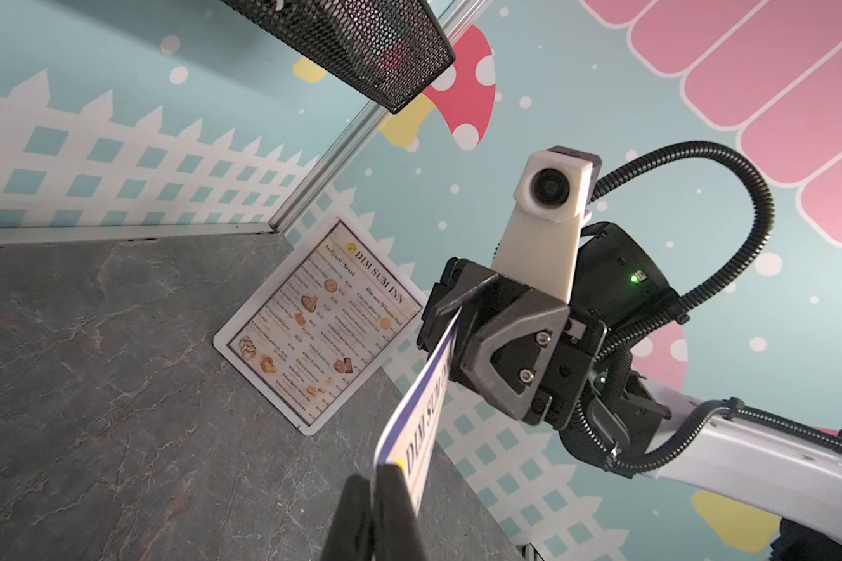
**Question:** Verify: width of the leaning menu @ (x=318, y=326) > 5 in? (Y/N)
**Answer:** Y

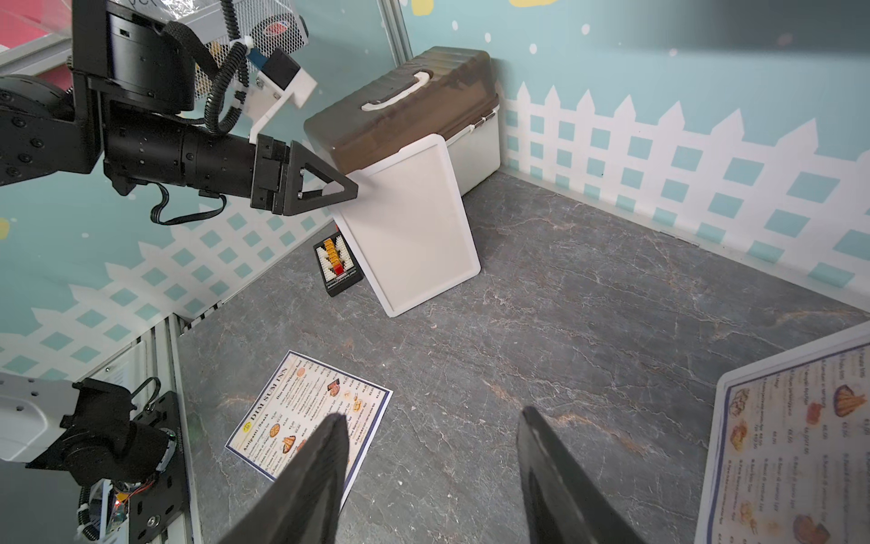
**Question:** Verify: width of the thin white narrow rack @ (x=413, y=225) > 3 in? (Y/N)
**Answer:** Y

